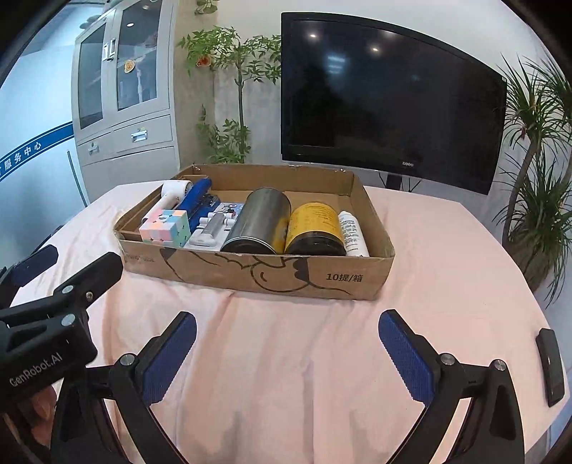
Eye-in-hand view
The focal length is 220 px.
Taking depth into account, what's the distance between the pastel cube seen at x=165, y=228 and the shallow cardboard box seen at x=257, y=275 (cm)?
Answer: around 15.4cm
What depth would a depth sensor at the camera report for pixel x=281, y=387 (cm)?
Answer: around 18.1cm
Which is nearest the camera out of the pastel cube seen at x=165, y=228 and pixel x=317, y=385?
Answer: pixel x=317, y=385
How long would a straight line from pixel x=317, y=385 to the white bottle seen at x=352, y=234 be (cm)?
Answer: around 21.2cm
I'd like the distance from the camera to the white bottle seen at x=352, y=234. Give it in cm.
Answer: around 31.3cm
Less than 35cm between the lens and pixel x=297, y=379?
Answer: yep
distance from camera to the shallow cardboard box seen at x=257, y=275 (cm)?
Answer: around 26.0cm
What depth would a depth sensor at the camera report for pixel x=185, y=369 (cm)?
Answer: around 18.8cm
